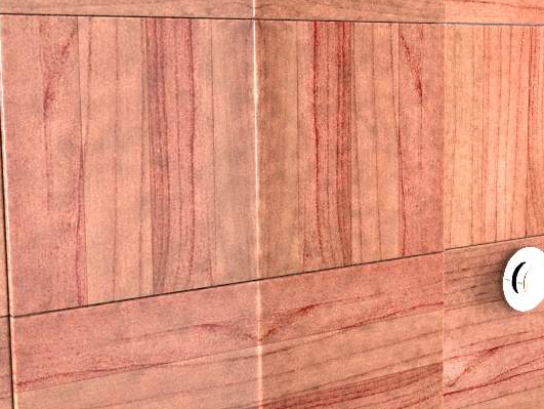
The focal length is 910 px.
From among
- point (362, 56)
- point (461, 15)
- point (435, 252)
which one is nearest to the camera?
point (461, 15)

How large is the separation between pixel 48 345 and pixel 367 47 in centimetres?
47

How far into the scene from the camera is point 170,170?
1.05 m

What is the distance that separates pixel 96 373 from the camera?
3.43 ft

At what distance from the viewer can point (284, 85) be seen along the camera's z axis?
3.39 ft

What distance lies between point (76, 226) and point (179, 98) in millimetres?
183

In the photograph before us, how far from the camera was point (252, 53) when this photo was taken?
42.7 inches

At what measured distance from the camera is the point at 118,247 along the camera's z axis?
104 cm

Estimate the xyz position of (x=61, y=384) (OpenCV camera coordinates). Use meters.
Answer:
(-0.23, 0.20, 1.03)

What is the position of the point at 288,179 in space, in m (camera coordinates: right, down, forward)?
(0.02, -0.03, 1.04)

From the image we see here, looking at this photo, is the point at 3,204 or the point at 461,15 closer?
the point at 461,15

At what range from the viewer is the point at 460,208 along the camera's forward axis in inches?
30.7

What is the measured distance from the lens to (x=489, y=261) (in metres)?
0.76

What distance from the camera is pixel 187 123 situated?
106 centimetres

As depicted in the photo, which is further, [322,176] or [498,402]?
[322,176]

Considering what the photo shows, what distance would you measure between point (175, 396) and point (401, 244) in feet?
1.25

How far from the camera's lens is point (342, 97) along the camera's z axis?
0.93 metres

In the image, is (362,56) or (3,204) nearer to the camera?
(362,56)

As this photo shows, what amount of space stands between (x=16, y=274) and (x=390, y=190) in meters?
0.41

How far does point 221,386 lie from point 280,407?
8 cm

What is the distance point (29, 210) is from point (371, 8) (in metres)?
0.42

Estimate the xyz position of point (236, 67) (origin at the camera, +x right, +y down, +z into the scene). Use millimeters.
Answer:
(-42, -163, 1076)

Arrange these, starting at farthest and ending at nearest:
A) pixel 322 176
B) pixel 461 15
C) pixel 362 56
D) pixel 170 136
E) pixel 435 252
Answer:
pixel 170 136 → pixel 322 176 → pixel 362 56 → pixel 435 252 → pixel 461 15
